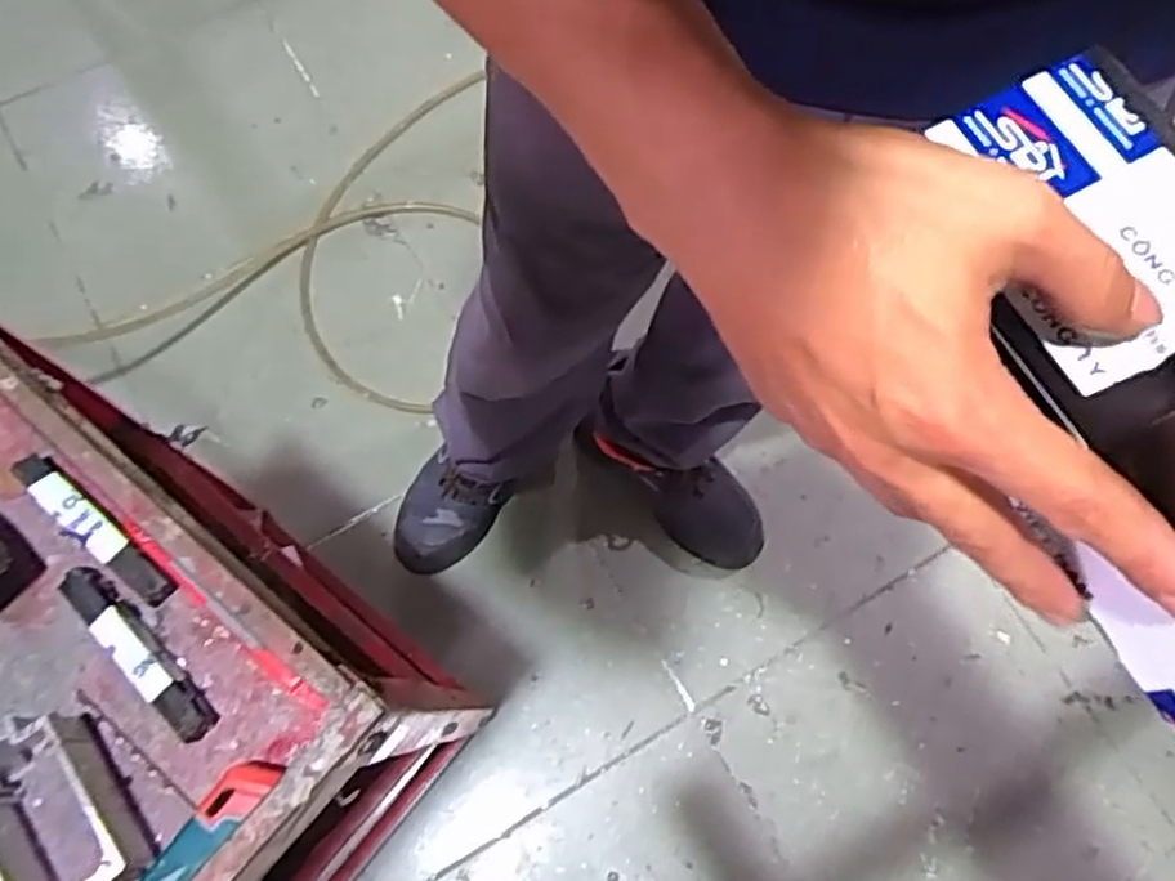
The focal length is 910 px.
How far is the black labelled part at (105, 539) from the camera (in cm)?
43.5
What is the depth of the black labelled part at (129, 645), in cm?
41.8
